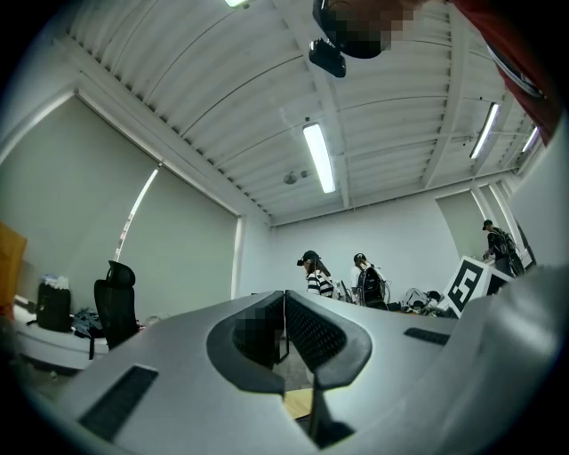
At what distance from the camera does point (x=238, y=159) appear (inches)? 83.3 in
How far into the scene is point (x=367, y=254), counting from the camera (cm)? 270.6 cm
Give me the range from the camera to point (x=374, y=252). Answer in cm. 265.7 cm
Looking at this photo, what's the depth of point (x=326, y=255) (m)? 3.064 m
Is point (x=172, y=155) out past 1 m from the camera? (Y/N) Y
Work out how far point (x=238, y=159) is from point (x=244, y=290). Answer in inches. 97.1 in
